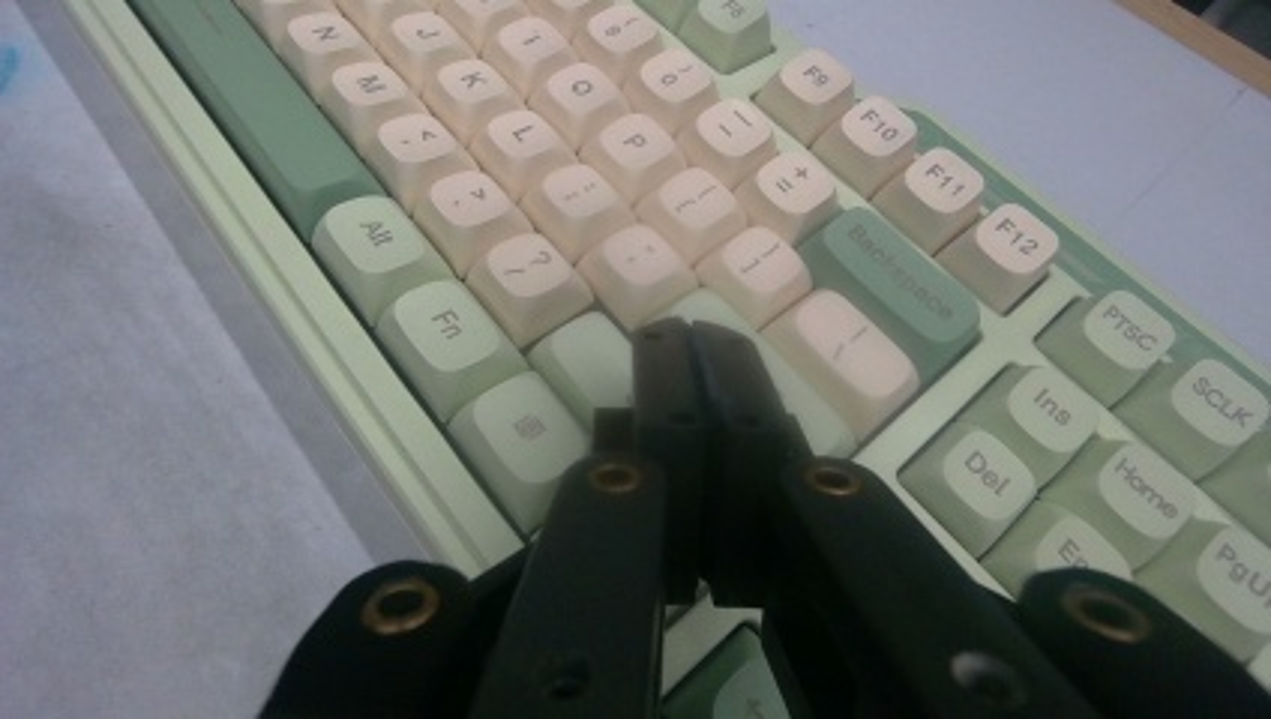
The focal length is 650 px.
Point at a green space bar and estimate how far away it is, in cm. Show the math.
Location: (298, 157)
Edge pixels: (219, 124), (289, 72)
Size in pixels = sqrt((289 - 219)^2 + (124 - 72)^2) = 87 px
Actual size ≈ 1.8 cm
Depth = focal length * actual size / size in pixels = 650 * 1.8 / 87 = 13.4 cm
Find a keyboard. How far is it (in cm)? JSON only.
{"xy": [502, 178], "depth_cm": 13.1}
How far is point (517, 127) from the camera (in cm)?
13.5
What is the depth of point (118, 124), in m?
0.154
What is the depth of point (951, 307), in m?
0.123
